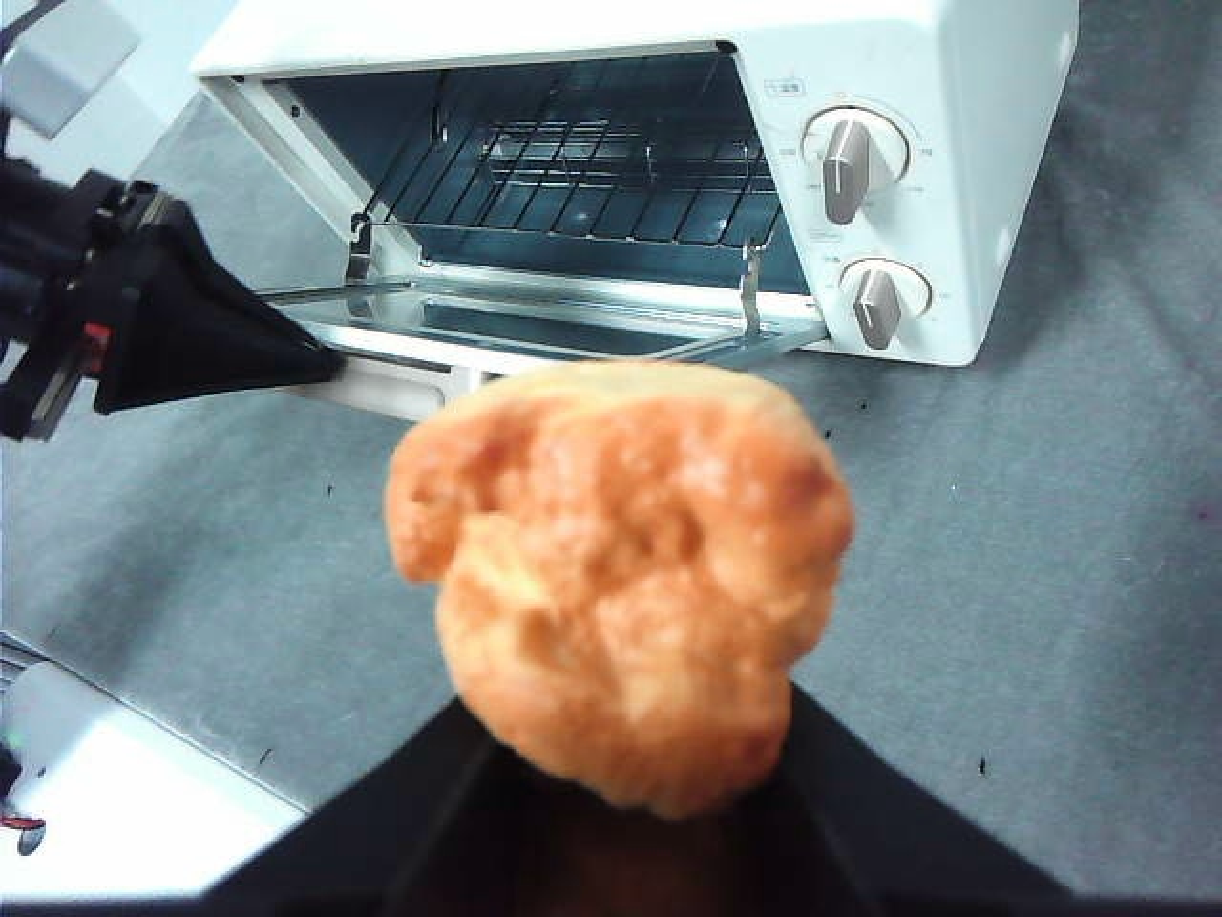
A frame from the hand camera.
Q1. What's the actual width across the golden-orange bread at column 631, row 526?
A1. 0.047m

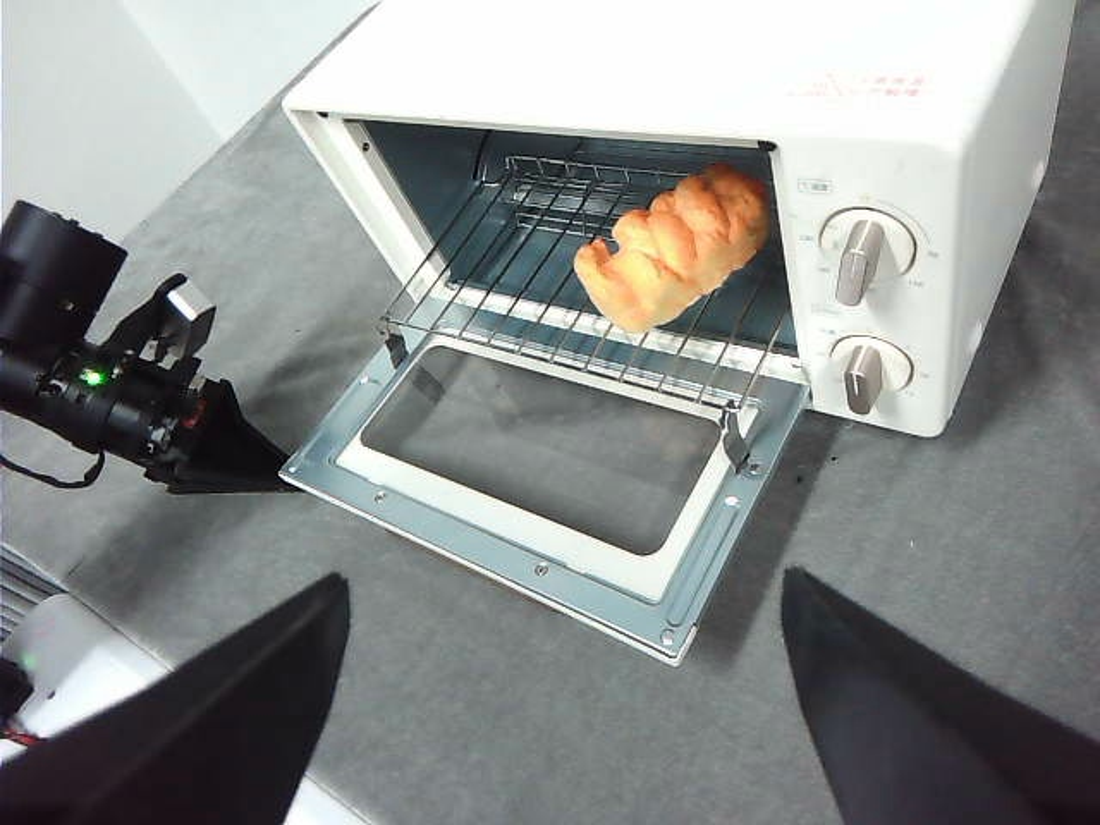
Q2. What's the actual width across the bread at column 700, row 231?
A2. 0.053m

